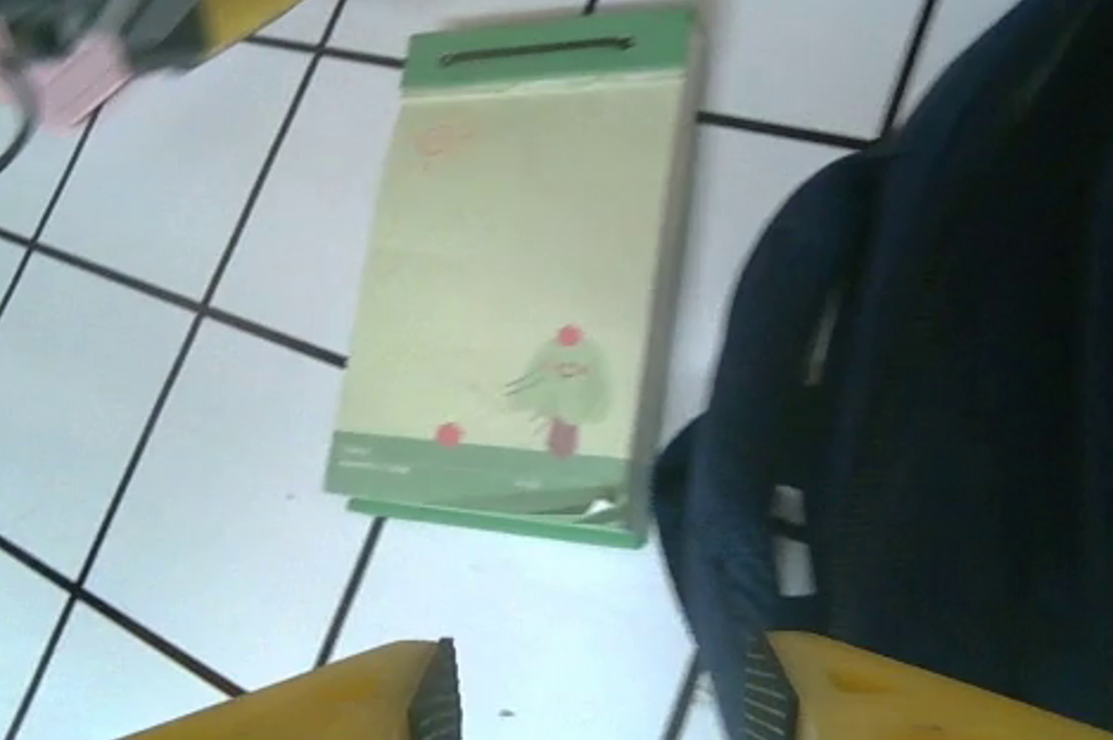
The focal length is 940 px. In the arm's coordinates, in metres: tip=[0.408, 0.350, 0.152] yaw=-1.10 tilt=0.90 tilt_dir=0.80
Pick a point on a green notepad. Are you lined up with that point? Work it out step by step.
Green notepad: at (530, 276)
Where the gripper would land if lowered vertically: (825, 694)
Gap right in the picture ≈ -0.064 m
Gap up in the picture ≈ 0.106 m
Picture right, in the arm's axes = (cos(yaw), sin(yaw)) = (cos(-1.10), sin(-1.10)) = (0.454, -0.891)
Picture up, in the arm's axes = (-sin(yaw), cos(yaw)) = (0.891, 0.454)
Move = gap right × picture right + gap up × picture up = -0.064 × (0.454, -0.891) + 0.106 × (0.891, 0.454) = (0.065, 0.105) m
Target = tip + move = (0.408, 0.350) + (0.065, 0.105) = (0.473, 0.455) m
Distance to move = √(0.065² + 0.105²) = 0.123 m
Lined up (within 0.02 m)? 0.123 ≥ 0.02, so no
